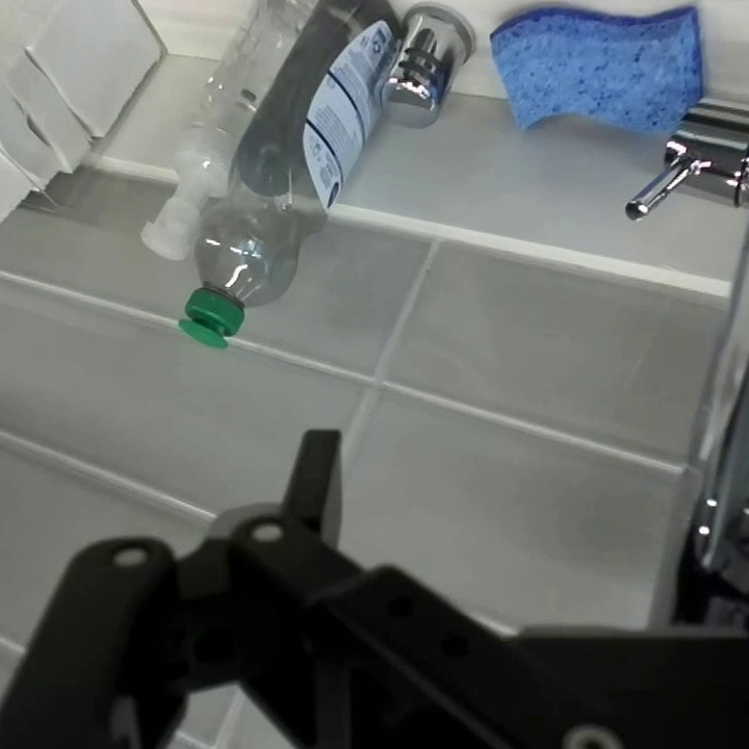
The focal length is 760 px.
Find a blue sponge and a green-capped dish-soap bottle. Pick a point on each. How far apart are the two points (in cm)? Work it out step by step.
Blue sponge: pixel (597, 69), depth ~ 41.8 cm
Green-capped dish-soap bottle: pixel (284, 147), depth ~ 41.1 cm
Difference in the image plane ~ 17.6 cm
Depth difference = 41.8 - 41.1 = 0.7 cm
Straight-line distance = sqrt(difference in the image plane**2 + depth difference**2) = sqrt(17.6**2 + 0.7**2) = 17.6 cm
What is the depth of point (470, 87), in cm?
49.0
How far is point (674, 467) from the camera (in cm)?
38.5
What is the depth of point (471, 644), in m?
0.084
